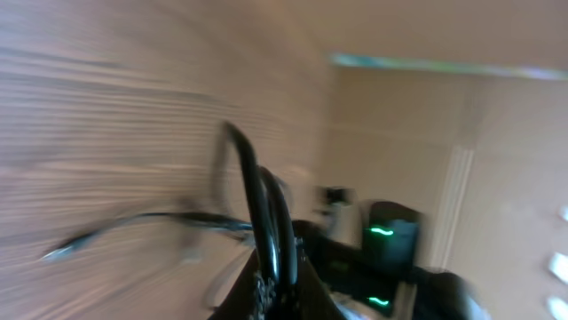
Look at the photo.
Operator: Range to the spot at pixel 401,67 (centimeters)?
Robot: 92.1 cm
Operator: Which is at less depth: the spot at pixel 469,28 or the spot at pixel 144,74?
Robot: the spot at pixel 144,74
Operator: The spot at pixel 104,252 is less than 50 cm from camera, true?
Robot: yes
Operator: Find which of the spot at pixel 479,280 and the spot at pixel 508,13 lies farther from the camera.
Robot: the spot at pixel 479,280
Operator: Tell me the distance from the viewpoint to the spot at pixel 432,278. [centimeters]
Robot: 31.9 cm
Operator: Tell me the distance between the spot at pixel 432,278 and the spot at pixel 479,280. [centimeters]
Robot: 68.1 cm
Operator: Not the pixel distance, the real one: how far is the spot at pixel 104,252 from the spot at pixel 144,74 (centimeters)?
Robot: 23.6 cm
